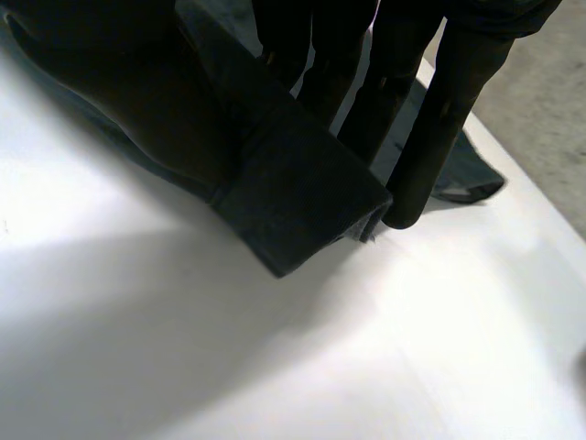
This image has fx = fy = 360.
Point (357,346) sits 18.5 cm from the camera.
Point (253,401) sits 14.9 cm from the camera.
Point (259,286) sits 17.8 cm from the camera.
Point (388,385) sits 18.2 cm from the camera.
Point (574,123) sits 55.8 cm from the camera.
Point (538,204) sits 53.4 cm from the camera.
